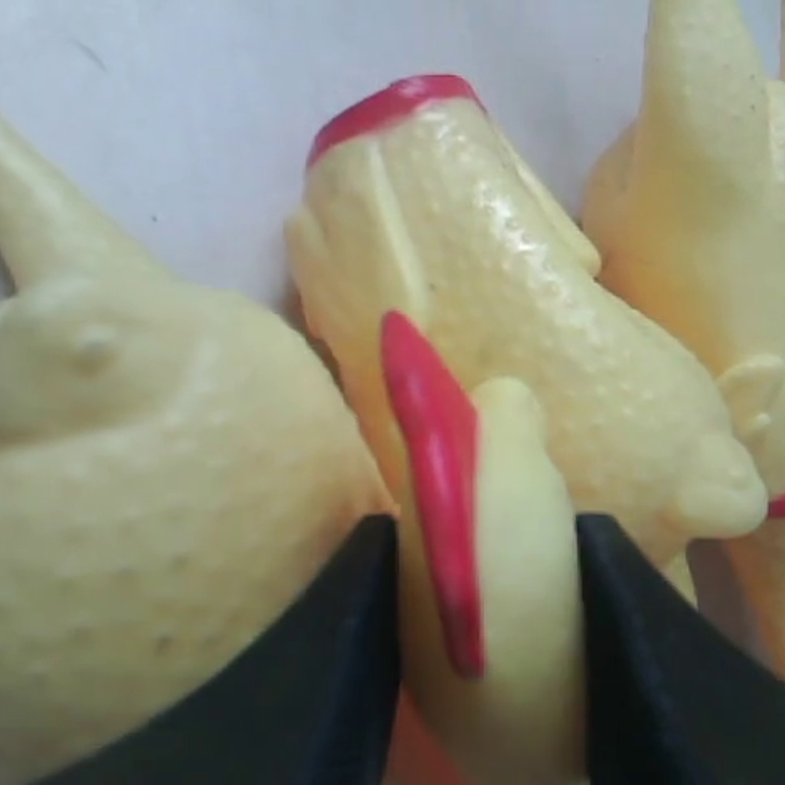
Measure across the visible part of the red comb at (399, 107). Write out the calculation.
Actual span ≈ 3.7 cm
Edges: (314, 138), (466, 83)
Span in the image = √((466 − 314)² + (138 − 83)²) = 162 px
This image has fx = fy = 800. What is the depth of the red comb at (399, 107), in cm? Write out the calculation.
Depth = focal length × actual span / span in the image = 800 × 3.7 / 162 = 18.3 cm
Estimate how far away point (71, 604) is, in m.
0.09
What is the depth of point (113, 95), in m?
0.19
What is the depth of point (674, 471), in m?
0.16
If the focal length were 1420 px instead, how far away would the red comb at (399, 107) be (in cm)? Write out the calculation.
Depth = focal length × actual span / span in the image = 1420 × 3.7 / 162 = 32.4 cm
